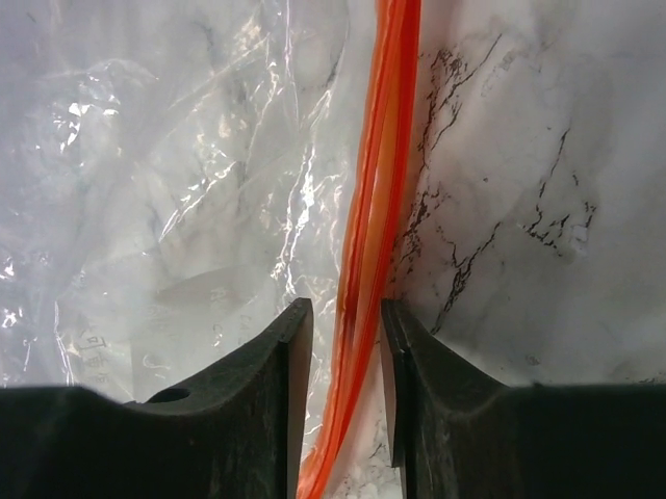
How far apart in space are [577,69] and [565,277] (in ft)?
0.162

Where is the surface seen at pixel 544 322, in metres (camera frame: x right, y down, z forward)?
(0.057, 0.020, 0.117)

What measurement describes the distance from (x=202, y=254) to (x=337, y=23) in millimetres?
122

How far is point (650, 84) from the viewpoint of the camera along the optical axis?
8.7cm

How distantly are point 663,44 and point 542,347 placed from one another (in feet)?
0.254

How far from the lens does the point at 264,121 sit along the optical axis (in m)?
0.164

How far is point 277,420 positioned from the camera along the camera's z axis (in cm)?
8.3

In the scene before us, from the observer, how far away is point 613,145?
0.310ft

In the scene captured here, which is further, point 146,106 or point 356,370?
point 146,106

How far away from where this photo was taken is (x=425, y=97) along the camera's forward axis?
0.396ft

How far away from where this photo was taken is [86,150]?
252 millimetres

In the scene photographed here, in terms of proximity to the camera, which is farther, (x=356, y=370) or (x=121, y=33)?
(x=121, y=33)

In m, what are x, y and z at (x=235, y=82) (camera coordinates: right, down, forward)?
(-0.035, -0.061, 0.168)

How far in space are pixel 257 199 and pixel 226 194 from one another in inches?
0.75

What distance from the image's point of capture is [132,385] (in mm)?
259

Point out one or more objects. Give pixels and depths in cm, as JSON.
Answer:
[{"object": "zip-top bag", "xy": [132, 187], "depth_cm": 23.8}]

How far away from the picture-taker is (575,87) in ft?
0.315

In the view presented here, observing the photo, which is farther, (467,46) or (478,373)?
(467,46)
